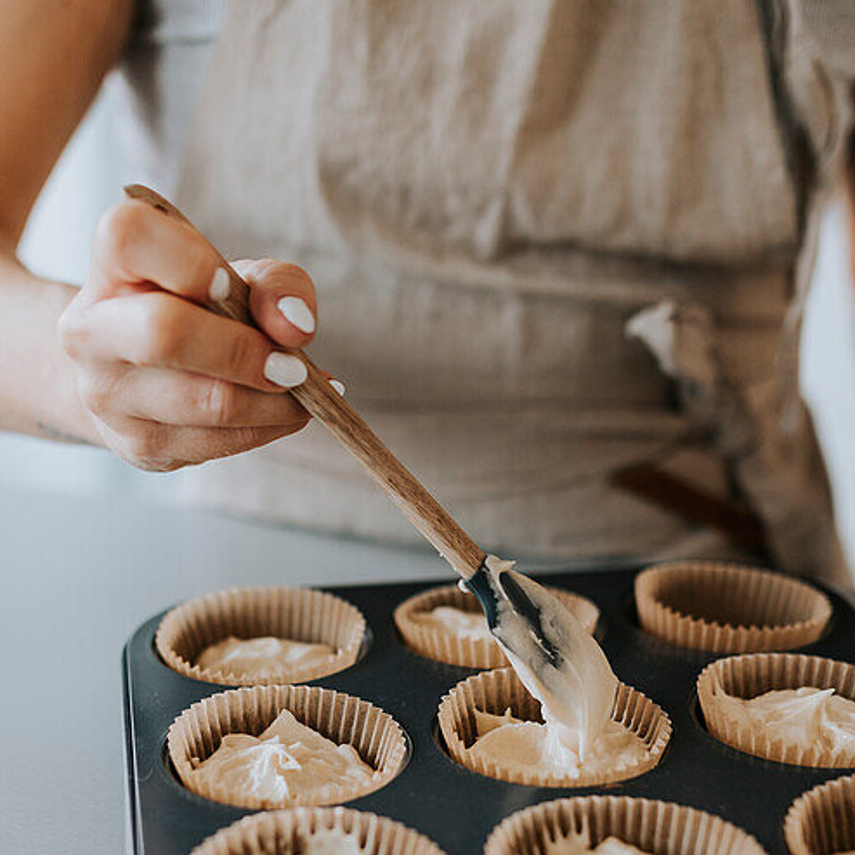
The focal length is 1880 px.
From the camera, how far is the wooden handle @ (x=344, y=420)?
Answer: 49.0 cm
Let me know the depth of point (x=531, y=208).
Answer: 63.7 cm
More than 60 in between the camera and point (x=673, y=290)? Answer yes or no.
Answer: no
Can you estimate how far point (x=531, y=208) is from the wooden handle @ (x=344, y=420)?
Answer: 18.3 cm
